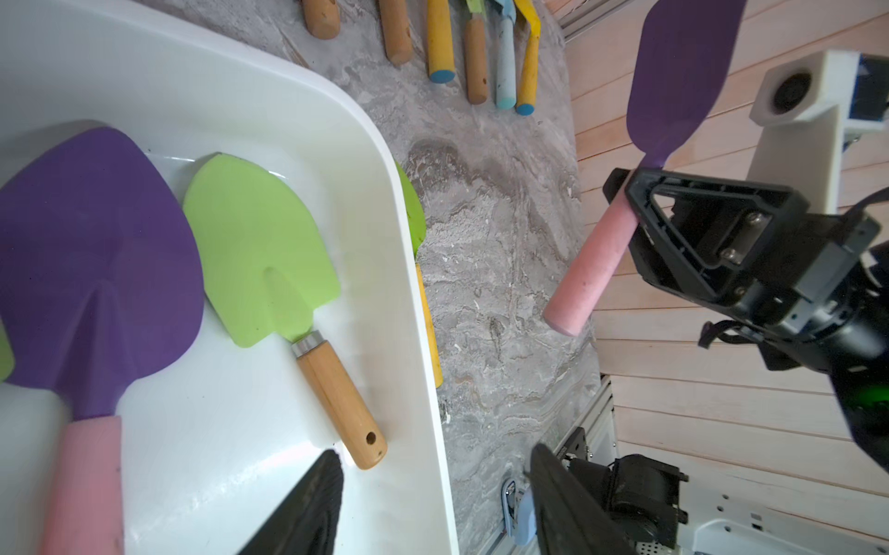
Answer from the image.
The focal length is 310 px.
To make the shovel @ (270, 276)'s bounding box enclose the pink handle @ (609, 232) as well, do you extend it on the left or right side?
right
If someone meant to list the wooden handle @ (331, 384) and the pink handle @ (609, 232) from right to left but mistakenly went left to right, which would they name first, the wooden handle @ (331, 384) or the pink handle @ (609, 232)?
the wooden handle
Suppose the image were accidentally flipped left-to-right. On which side of centre would the shovel then be, left or right?
right
If you crop this photo from the bottom edge upward, is the wooden handle @ (331, 384) the last of the two to be cut away, compared with the shovel?
no
